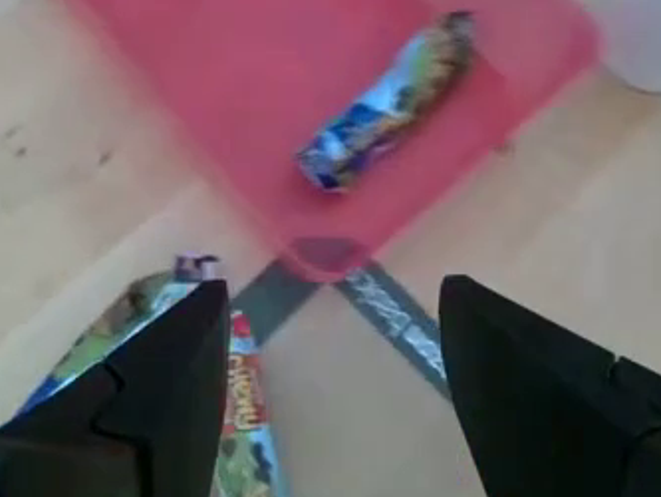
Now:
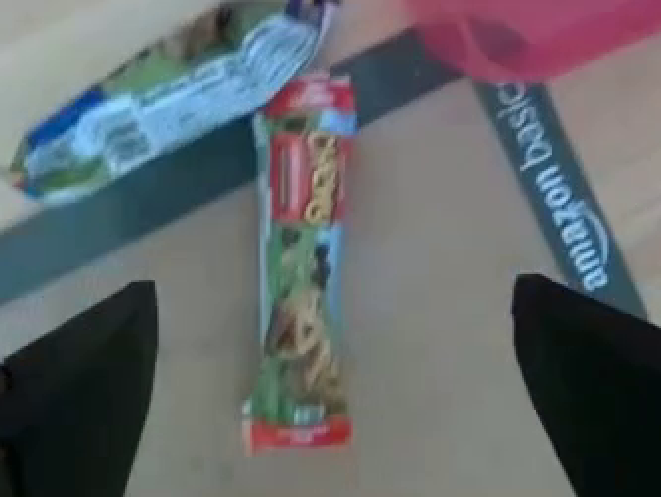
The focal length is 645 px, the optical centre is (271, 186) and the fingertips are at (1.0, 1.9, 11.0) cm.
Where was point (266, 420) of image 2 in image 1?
out of view
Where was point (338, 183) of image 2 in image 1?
[255, 392]
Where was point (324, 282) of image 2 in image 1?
[268, 475]
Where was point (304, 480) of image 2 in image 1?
out of view
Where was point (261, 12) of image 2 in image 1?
[159, 284]
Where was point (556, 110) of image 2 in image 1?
[400, 283]
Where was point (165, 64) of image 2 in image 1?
[98, 343]
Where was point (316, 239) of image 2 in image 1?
[250, 440]
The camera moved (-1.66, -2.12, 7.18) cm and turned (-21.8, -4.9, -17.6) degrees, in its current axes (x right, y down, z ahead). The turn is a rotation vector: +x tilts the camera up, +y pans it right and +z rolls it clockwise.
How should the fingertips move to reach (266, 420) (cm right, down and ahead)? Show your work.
Match in image 1: out of view, so can't triangulate
Depth ≈ 23.0 cm
Right of the camera = (x − centre x) × depth ÷ focal length = (266 − 271) × 23.0 ÷ 645 = -0.2 cm
Down from the camera = (y − centre y) × depth ÷ focal length = (420 − 186) × 23.0 ÷ 645 = 8.3 cm
Offset = (right, down, depth) − fingertips = (-0.2, 8.3, 23.0) − (1.0, 1.9, 11.0) = (-1.2, 6.4, 12.0) cm
Between the fingers? no
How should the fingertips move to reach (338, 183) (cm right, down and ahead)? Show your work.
Match in image 1: (255, 392)
Lens distortion: small
Without the rotation = (255, 392) rotated by (21.8, 4.9, 17.6) degrees = (287, 138)
Parallax in x = 287 − 338 = -51 px
Pixels from centre = 287 − 271 = 16 px
Depth = (focal length × move right − pixels from centre × move ahead) ÷ parallax = (645 × (-1.66) − 16 × 7.18) ÷ (-51) = (-1070.7 − 114.88) ÷ (-51) = -1185.58 ÷ (-51) = 23.2 cm
Right of the camera = (x − centre x) × depth ÷ focal length = (338 − 271) × 23.2 ÷ 645 = 2.4 cm
Down from the camera = (y − centre y) × depth ÷ focal length = (183 − 186) × 23.2 ÷ 645 = -0.1 cm
Offset = (right, down, depth) − fingertips = (2.4, -0.1, 23.2) − (1.0, 1.9, 11.0) = (1.4, -2.0, 12.2) cm
Between the fingers? no
